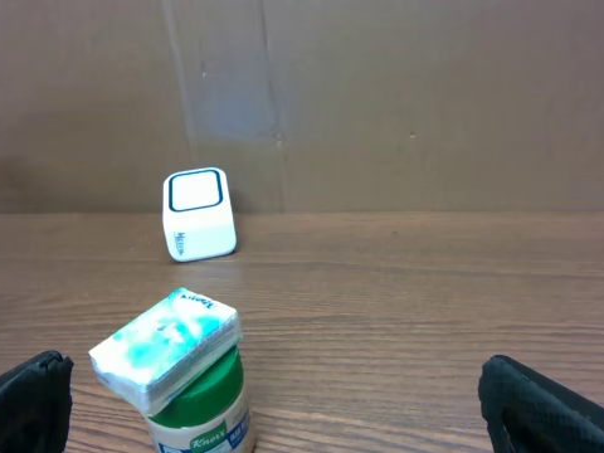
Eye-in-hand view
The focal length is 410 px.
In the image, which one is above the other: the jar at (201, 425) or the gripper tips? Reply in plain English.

In the image, the gripper tips are above the jar at (201, 425).

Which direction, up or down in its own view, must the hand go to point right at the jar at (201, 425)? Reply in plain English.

Down, as the camera sees it.

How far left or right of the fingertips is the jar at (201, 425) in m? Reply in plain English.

Maybe 0.049 meters left.

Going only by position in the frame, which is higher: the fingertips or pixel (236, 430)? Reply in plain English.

In the frame, the fingertips appear higher than pixel (236, 430).

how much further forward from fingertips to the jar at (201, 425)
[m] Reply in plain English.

0.092 meters from the fingertips.

